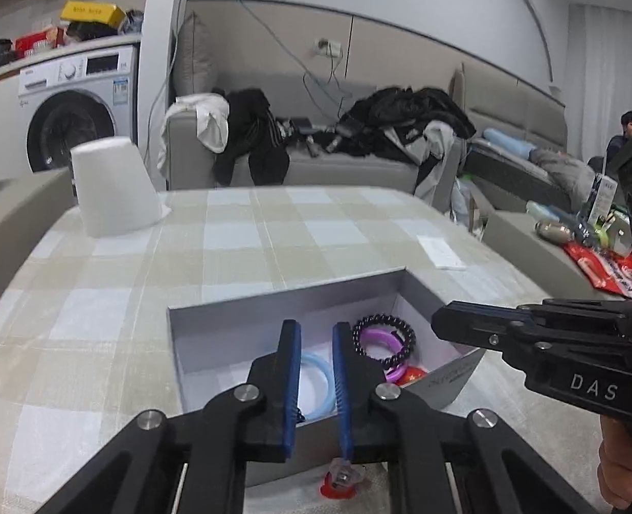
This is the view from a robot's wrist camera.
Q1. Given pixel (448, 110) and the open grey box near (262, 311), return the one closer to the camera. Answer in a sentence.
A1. It looks like the open grey box near (262, 311) is nearer.

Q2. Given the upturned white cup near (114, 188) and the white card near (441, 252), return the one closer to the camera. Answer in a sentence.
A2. It looks like the upturned white cup is nearer.

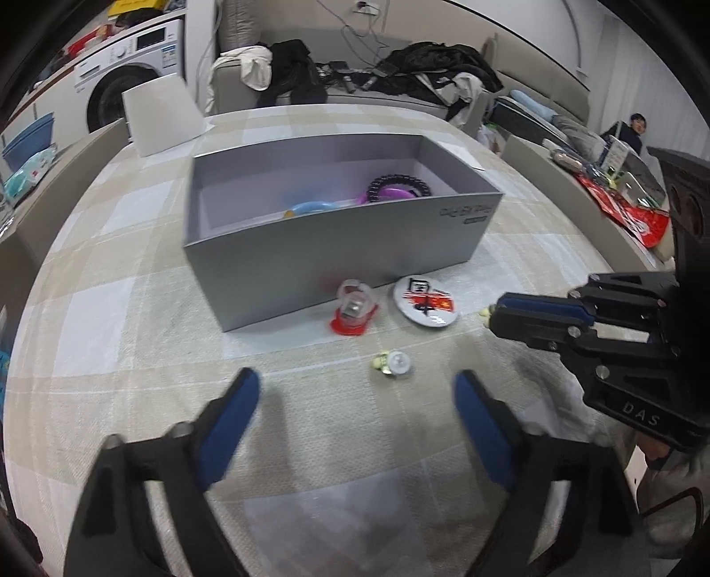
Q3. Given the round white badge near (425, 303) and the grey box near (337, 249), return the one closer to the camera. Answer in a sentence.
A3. It looks like the grey box is nearer.

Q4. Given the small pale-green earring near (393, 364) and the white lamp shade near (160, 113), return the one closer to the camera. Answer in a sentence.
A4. It looks like the small pale-green earring is nearer.

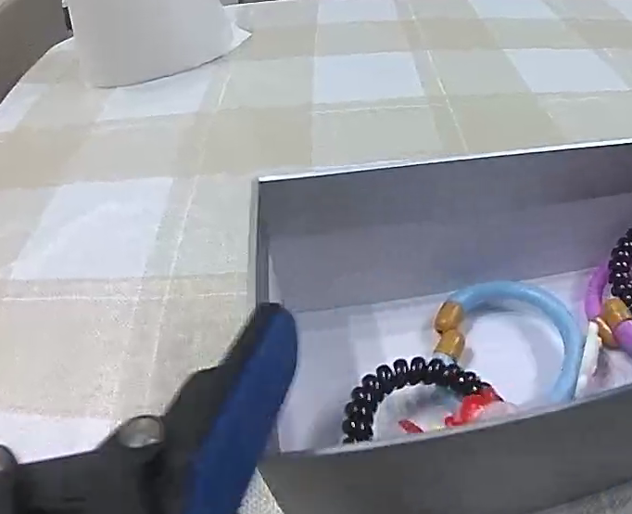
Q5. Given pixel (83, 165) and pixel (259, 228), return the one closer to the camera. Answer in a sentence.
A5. It looks like pixel (259, 228) is nearer.

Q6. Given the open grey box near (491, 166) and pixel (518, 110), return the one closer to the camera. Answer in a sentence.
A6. It looks like the open grey box near (491, 166) is nearer.

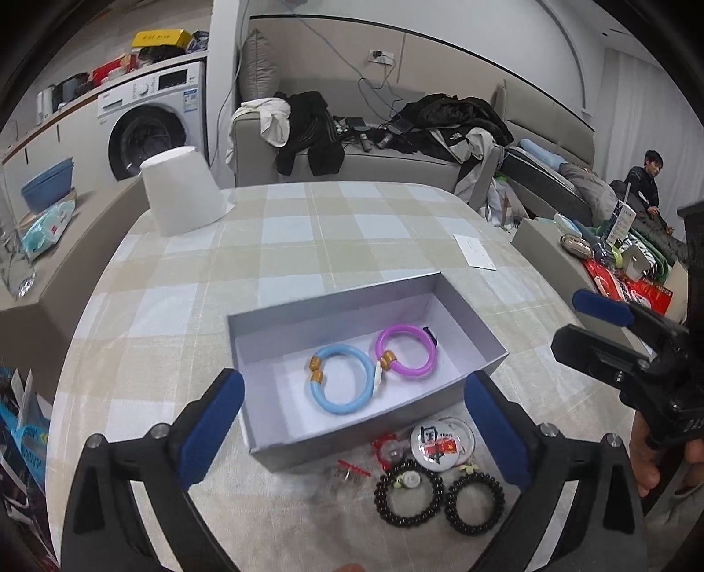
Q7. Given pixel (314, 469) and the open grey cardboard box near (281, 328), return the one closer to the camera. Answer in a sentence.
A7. It looks like pixel (314, 469) is nearer.

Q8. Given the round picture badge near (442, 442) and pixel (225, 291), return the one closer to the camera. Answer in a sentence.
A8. It looks like the round picture badge near (442, 442) is nearer.

